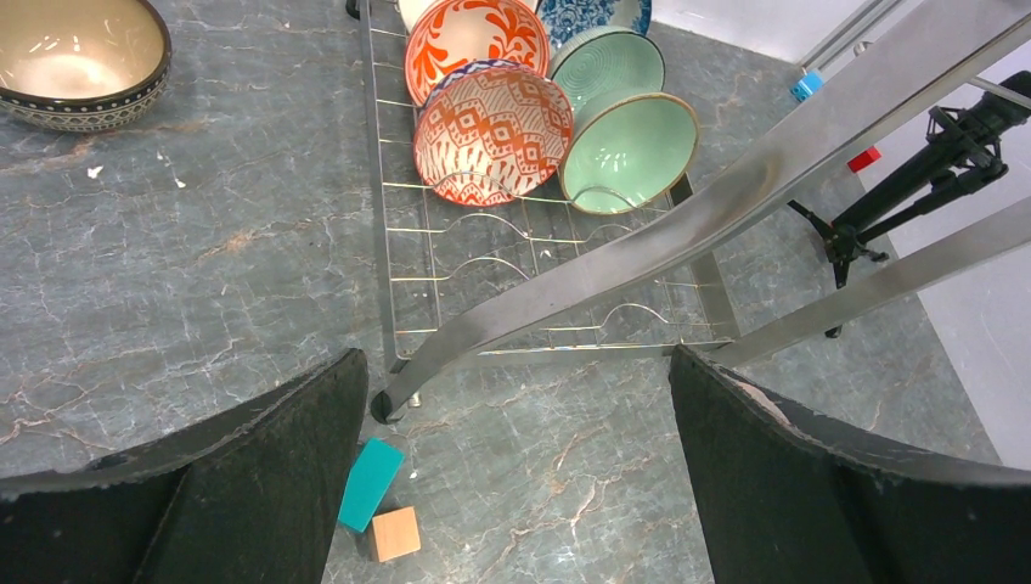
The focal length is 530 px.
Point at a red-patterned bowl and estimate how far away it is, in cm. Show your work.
Pixel: (495, 122)
Edges: (493, 67), (493, 205)
Span in the image = 205 - 67 = 138 px
Real span ≈ 10.6 cm
Depth = focal length · real span / span in the image = 530 · 10.6 / 138 = 40.7 cm
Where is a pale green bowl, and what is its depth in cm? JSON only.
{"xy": [635, 128], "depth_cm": 42.3}
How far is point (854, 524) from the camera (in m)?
0.066
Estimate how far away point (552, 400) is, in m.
0.415
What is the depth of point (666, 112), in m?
0.409
